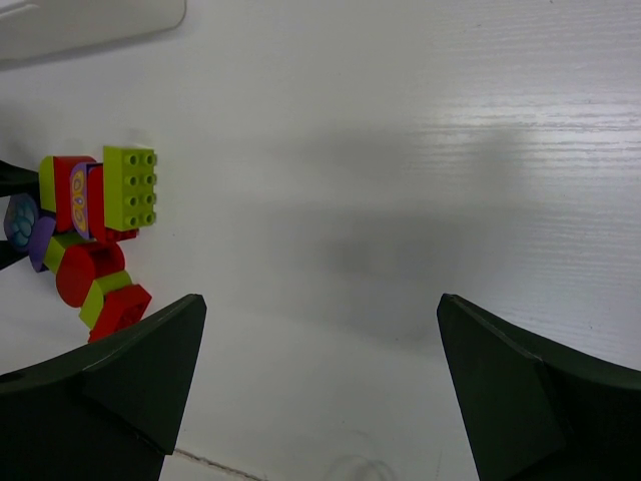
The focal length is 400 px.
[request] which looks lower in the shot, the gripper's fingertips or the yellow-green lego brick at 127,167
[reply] In the shot, the gripper's fingertips appear lower than the yellow-green lego brick at 127,167.
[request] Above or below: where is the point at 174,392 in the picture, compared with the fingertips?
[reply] The point at 174,392 appears below the fingertips in the picture.
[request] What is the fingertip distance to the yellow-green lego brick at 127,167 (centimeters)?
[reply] Around 23 cm, I'd say.
